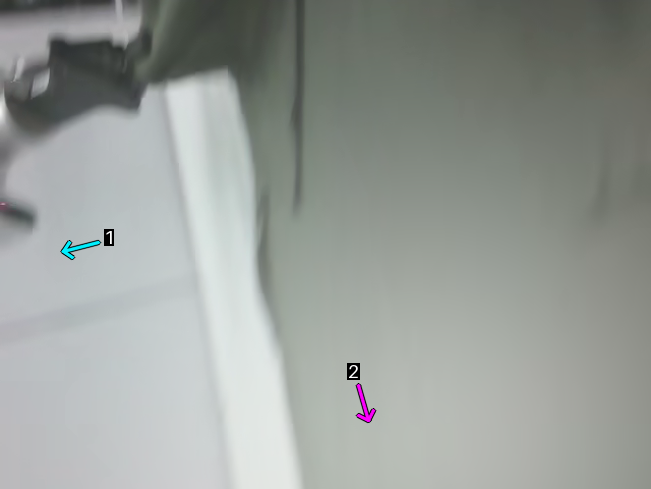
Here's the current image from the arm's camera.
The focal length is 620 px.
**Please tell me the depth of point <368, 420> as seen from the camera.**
About 45.2 centimeters.

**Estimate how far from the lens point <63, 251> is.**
About 89.5 centimeters.

